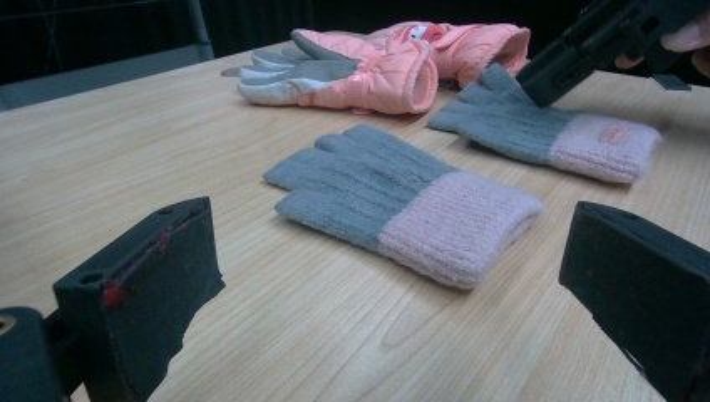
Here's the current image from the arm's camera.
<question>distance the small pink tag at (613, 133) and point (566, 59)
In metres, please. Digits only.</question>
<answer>0.062</answer>
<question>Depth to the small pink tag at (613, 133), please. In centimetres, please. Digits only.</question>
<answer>25.3</answer>
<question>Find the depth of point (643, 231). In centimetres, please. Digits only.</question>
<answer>7.0</answer>
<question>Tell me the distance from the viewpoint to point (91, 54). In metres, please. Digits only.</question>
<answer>1.164</answer>
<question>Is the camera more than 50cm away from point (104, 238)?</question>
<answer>No</answer>
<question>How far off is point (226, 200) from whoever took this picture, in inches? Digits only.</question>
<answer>9.1</answer>
